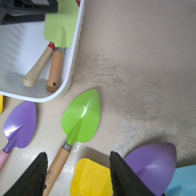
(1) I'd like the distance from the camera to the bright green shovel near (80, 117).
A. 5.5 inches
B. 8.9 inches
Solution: B
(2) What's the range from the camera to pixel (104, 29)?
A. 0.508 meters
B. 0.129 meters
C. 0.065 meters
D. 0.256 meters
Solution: D
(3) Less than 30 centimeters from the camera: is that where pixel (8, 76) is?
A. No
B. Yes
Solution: B
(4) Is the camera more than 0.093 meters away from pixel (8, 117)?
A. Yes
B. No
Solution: A
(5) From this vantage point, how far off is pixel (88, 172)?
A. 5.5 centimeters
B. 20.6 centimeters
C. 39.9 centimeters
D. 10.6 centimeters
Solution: B
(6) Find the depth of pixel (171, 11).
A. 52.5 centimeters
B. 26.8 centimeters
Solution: B
